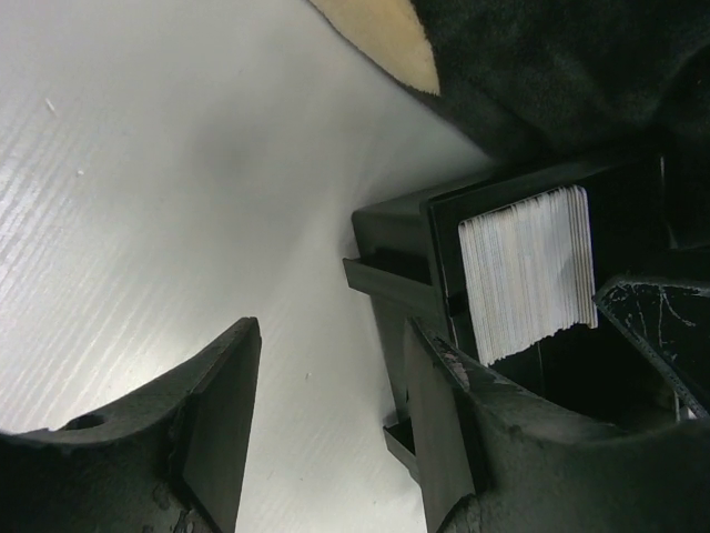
> Depth estimate for the surface at (43, 173), please.
Options: 4.3 in | 2.9 in | 1.9 in | 6.5 in
6.5 in
> From this vantage point, how far off is the surface at (48, 128)?
Options: 14.0 in | 30.7 in | 6.4 in
6.4 in
> Need depth of the surface at (470, 163) from the camera.
Options: 9.7 in | 13.6 in
9.7 in
> Find the real distance, not the image one, between the surface at (564, 308) and the surface at (373, 214).
Options: 5.7 in | 3.2 in
3.2 in
